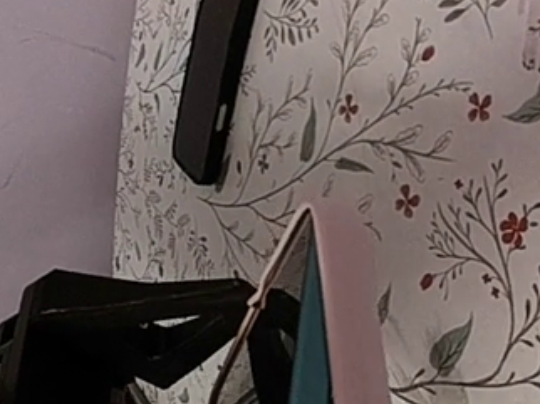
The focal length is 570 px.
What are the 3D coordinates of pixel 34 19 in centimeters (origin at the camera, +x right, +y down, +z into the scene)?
(-28.7, -21.7, 62.8)

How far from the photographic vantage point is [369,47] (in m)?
0.27

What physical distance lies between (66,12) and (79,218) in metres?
0.26

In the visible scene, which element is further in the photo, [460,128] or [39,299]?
[460,128]

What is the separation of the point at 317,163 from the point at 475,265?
11.6cm

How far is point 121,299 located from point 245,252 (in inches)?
7.48

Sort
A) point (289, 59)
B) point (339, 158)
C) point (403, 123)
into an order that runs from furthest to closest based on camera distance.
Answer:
point (289, 59)
point (339, 158)
point (403, 123)

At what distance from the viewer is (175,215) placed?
484 mm

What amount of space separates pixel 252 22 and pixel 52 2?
1.263 ft

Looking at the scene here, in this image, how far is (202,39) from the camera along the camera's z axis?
412 mm

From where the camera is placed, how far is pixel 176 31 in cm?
49.7

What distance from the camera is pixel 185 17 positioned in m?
0.48

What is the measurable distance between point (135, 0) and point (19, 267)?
36.0 cm

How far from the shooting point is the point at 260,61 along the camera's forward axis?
1.180 feet

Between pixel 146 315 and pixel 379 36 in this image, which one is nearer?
pixel 146 315

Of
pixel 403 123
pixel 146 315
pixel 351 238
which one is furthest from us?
pixel 403 123

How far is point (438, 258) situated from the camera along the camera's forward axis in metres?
0.23

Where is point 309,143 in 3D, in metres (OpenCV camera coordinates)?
(0.021, -0.032, 0.310)

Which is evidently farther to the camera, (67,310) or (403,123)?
(403,123)

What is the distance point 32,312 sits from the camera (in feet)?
0.62

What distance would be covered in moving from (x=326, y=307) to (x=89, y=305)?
0.11 metres

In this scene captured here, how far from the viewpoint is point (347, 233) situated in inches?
4.67

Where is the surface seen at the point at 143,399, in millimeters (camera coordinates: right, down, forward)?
(-141, 211, 585)
